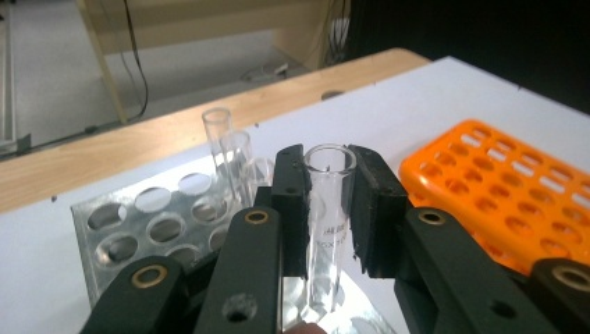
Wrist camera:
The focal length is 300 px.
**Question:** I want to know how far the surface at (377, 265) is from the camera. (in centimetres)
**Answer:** 8.4 centimetres or so.

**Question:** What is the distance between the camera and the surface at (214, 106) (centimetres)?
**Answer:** Somewhere near 41.0 centimetres.

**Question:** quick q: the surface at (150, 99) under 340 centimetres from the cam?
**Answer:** yes

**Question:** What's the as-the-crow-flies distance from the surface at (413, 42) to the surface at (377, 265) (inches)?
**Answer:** ~54.7 inches

